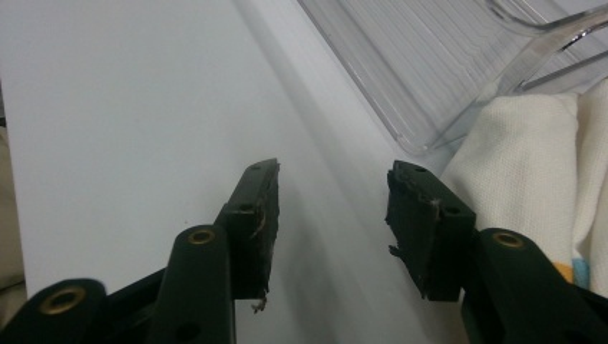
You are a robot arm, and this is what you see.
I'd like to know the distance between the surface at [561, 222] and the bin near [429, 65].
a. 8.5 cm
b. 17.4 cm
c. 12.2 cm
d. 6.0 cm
c. 12.2 cm
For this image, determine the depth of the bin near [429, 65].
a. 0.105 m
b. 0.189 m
b. 0.189 m
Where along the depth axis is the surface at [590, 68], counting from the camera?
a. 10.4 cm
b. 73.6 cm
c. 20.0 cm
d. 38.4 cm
c. 20.0 cm
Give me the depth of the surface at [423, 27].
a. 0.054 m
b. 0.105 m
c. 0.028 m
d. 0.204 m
d. 0.204 m
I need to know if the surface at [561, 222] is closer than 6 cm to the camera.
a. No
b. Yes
a. No
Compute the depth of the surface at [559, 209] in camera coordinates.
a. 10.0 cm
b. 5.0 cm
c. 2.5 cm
a. 10.0 cm
